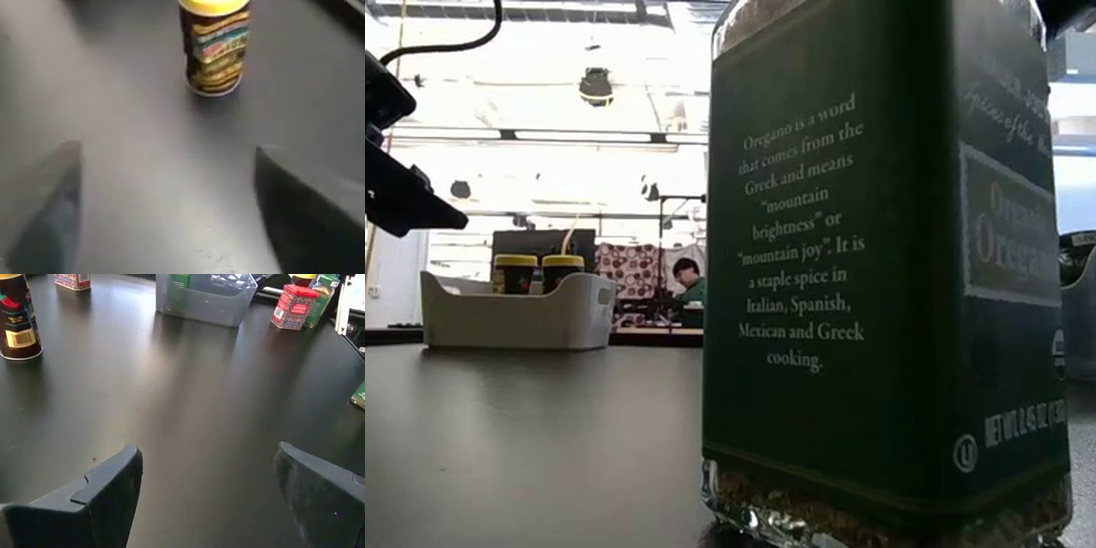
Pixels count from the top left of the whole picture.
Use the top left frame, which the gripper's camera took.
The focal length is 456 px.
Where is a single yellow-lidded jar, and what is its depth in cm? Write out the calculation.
Pixel: (213, 25)
Endpoints: (182, 26), (248, 26)
Span in the image = 248 - 182 = 66 px
True span ~ 5.0 cm
Distance from the camera = focal length * true span / span in the image = 456 * 5.0 / 66 = 34.5 cm
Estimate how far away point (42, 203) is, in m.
0.074
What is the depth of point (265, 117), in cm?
37.7
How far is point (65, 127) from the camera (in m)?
0.399
